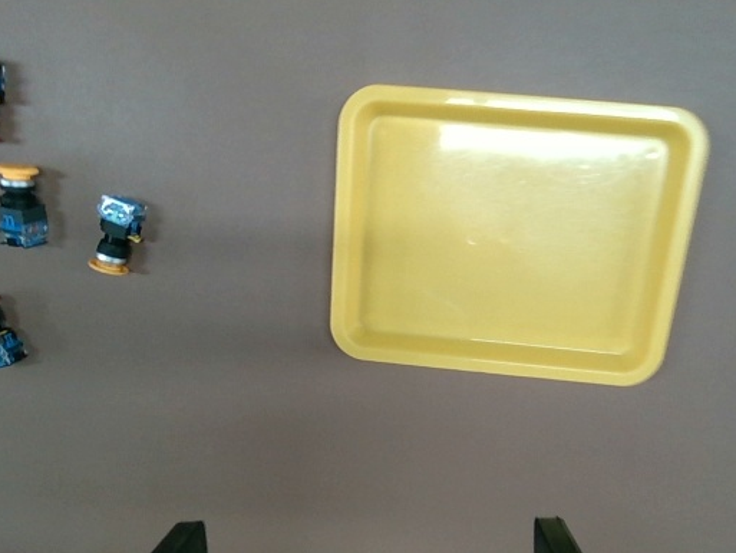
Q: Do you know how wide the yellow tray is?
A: 334 millimetres.
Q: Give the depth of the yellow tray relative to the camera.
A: 567 millimetres.
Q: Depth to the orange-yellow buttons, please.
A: 550 millimetres.
